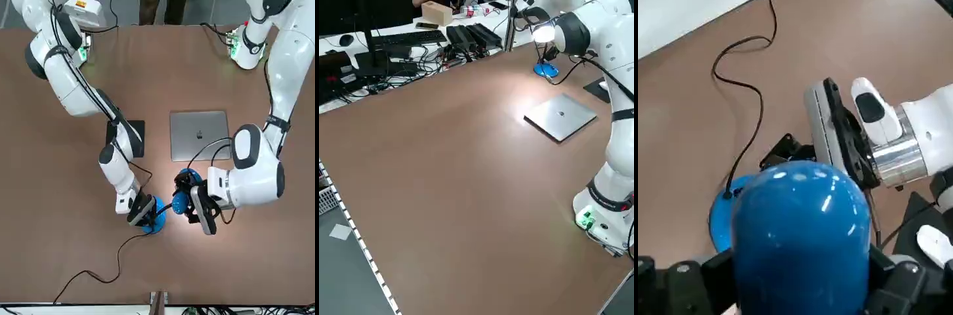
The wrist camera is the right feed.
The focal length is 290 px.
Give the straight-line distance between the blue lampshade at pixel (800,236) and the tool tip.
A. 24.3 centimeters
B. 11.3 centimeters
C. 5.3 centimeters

C

